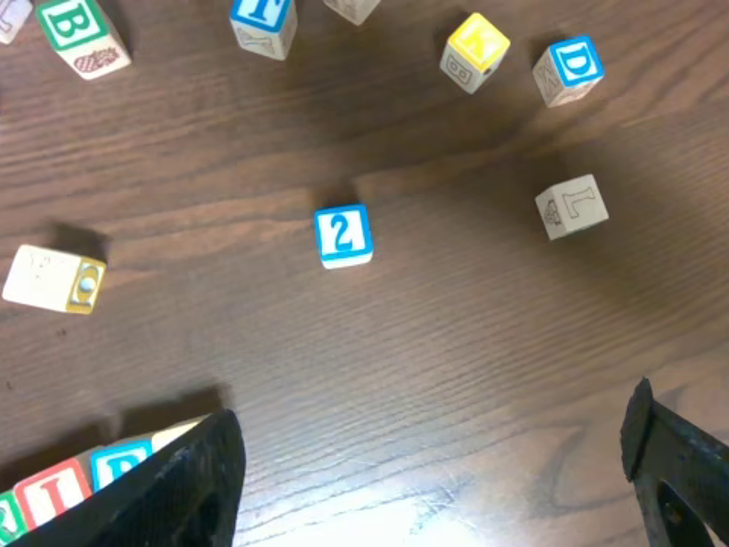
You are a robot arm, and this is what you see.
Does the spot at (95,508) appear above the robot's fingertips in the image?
No.
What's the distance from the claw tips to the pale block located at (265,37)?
11.1in.
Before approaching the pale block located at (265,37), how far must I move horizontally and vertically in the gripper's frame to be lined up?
3.9in left, 3.0in up.
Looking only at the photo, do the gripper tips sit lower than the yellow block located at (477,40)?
Yes.
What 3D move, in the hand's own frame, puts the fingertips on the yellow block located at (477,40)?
1.2in right, 3.0in up, 10.5in forward.
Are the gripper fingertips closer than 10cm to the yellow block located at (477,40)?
No.
